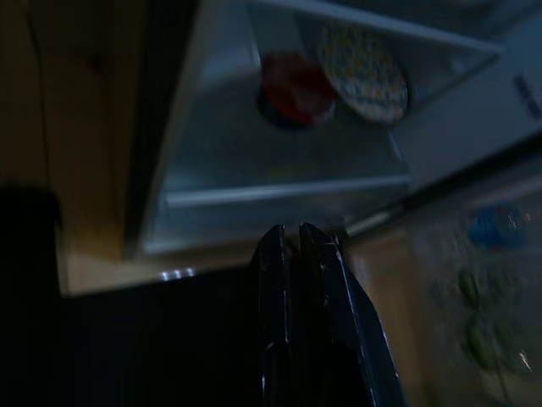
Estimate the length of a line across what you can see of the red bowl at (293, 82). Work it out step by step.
Physical span: about 11.9 cm
Endpoints: (276, 53), (317, 123)
Apparent span = sqrt((317 - 276)^2 + (123 - 53)^2) = 81 px
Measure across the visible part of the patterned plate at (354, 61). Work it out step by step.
Physical span: about 18.8 cm
Endpoints: (324, 26), (402, 117)
Apparent span = sqrt((402 - 324)^2 + (117 - 26)^2) = 120 px
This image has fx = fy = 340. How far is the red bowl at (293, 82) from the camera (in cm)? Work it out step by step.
Depth = focal length * physical span / apparent span = 340 * 11.9 / 81 = 50.0 cm
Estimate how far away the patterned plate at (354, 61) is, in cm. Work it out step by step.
Depth = focal length * physical span / apparent span = 340 * 18.8 / 120 = 53.3 cm
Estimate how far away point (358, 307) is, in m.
0.07
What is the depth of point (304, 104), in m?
0.53
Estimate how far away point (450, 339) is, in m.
0.45
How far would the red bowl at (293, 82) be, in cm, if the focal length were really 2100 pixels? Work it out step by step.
Depth = focal length * physical span / apparent span = 2100 * 11.9 / 81 = 308.5 cm
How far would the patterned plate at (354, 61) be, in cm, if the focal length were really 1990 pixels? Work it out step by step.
Depth = focal length * physical span / apparent span = 1990 * 18.8 / 120 = 311.8 cm
